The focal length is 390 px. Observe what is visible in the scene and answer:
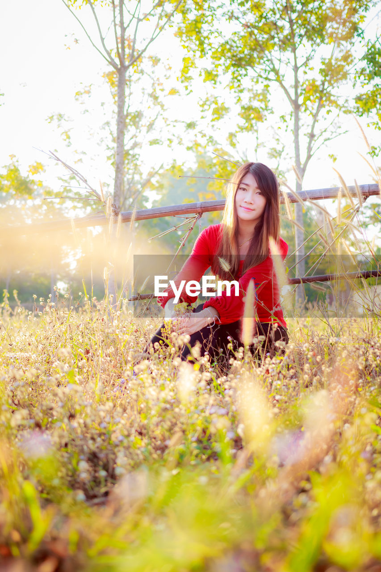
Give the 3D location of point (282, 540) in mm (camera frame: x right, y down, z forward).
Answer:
(222, 611, 946)

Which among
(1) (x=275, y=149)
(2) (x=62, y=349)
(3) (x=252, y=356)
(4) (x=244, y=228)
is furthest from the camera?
(1) (x=275, y=149)

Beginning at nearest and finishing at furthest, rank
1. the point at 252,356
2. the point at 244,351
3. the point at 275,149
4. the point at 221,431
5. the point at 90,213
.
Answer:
the point at 221,431
the point at 252,356
the point at 244,351
the point at 90,213
the point at 275,149

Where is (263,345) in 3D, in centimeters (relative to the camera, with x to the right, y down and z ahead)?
(58, 47, 316)

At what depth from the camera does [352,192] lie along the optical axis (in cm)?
352

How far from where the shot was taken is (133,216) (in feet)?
11.2

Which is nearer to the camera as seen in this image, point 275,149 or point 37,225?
point 37,225

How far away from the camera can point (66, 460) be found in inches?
53.4

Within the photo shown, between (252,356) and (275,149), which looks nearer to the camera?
(252,356)

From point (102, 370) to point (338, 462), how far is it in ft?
4.98

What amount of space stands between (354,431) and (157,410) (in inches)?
29.1

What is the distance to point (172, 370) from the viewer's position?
2.09m

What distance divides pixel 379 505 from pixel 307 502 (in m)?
0.24

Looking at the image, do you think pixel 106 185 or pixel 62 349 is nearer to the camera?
pixel 62 349

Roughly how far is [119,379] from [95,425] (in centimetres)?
74

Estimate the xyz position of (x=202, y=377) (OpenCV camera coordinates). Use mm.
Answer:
(61, 477, 2059)

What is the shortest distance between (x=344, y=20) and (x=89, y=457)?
10311mm

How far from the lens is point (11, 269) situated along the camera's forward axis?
34.3 metres

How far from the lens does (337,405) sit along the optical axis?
1699 millimetres

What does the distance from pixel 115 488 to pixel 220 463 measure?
1.20 feet

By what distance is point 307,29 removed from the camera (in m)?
8.88

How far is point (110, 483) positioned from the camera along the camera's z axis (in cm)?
130

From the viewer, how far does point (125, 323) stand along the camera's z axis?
10.4ft
